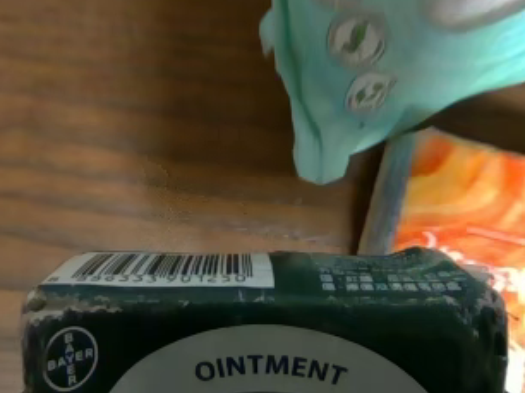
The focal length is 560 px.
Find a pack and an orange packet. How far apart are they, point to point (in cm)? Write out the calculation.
Pack: at (265, 385), depth ≈ 6.4 cm
Orange packet: at (474, 201), depth ≈ 14.3 cm
Gap across the image ≈ 6.0 cm
Depth gap = 14.3 - 6.4 = 7.9 cm
Straight-line distance = √(gap across the image² + depth gap²) = √(6.0² + 7.9²) = 9.9 cm
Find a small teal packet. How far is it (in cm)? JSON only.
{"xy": [421, 19], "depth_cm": 13.0}
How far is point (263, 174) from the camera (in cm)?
17.2
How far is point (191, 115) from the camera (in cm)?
17.0
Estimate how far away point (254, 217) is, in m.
0.174
